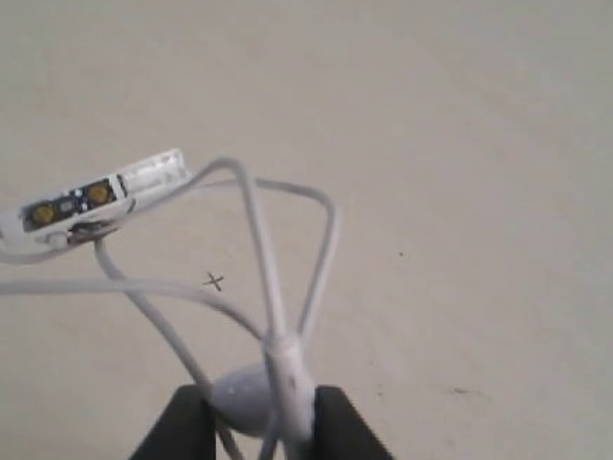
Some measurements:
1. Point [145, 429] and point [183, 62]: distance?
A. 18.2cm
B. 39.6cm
A.
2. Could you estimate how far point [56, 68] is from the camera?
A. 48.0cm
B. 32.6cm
B.
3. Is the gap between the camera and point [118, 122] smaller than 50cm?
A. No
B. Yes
B.
